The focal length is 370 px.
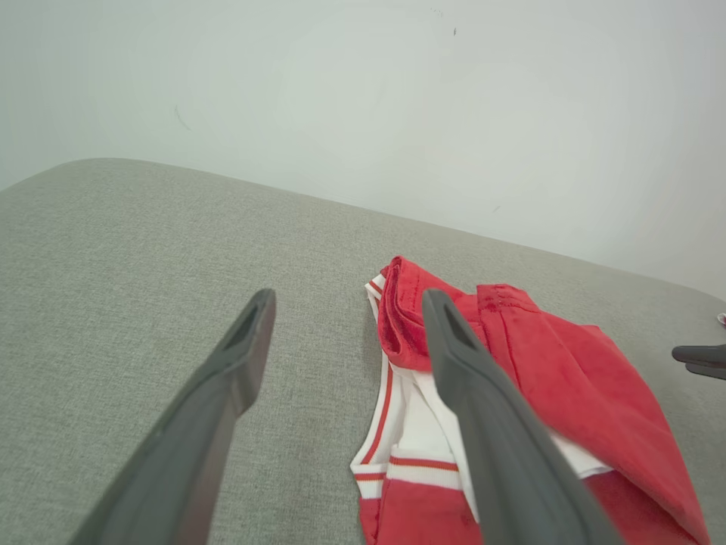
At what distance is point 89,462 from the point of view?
165 millimetres

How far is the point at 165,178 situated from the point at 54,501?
0.342 metres

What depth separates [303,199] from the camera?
444mm

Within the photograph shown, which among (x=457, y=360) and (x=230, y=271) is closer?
(x=457, y=360)

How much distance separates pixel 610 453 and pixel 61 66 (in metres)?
0.777

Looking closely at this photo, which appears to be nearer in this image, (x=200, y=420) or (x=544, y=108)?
(x=200, y=420)

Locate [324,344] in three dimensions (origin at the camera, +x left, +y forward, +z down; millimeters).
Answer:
(27, 252, 48)

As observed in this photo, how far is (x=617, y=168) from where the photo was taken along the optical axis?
0.642 m

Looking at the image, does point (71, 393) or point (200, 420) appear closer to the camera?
point (200, 420)

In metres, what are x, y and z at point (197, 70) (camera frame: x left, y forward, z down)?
(0.249, 0.528, -0.304)

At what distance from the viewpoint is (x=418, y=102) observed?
1.872 feet

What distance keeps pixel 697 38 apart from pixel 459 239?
50.1 centimetres

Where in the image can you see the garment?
(557, 362)

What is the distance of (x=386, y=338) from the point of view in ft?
0.755

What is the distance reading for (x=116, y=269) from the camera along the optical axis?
0.259m

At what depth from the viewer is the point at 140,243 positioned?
0.949 feet

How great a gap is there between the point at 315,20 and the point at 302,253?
0.383 meters

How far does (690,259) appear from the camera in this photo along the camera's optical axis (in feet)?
2.457
